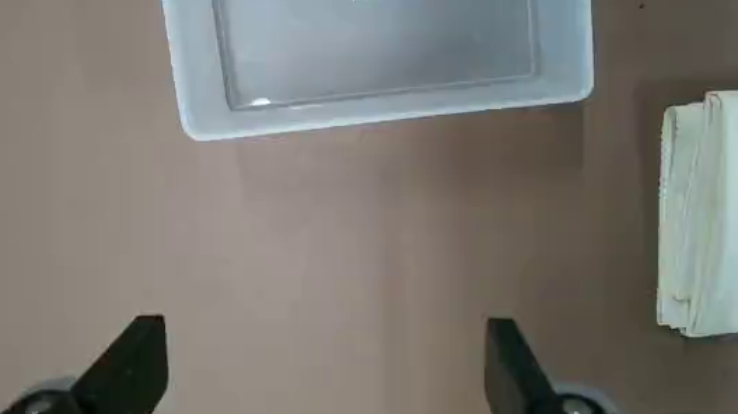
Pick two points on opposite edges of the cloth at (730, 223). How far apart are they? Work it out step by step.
True size ≈ 24.2 cm
Edge pixels: (730, 93), (730, 332)
Size in the image = 332 − 93 = 239 px
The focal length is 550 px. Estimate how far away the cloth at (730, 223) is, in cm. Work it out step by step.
Depth = focal length × true size ÷ size in the image = 550 × 24.2 ÷ 239 = 55.7 cm
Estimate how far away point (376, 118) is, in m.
0.43
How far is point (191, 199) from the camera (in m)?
0.54
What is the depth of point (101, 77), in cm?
52.5
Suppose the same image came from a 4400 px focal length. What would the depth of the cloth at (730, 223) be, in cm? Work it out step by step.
Depth = focal length × true size ÷ size in the image = 4400 × 24.2 ÷ 239 = 445.5 cm
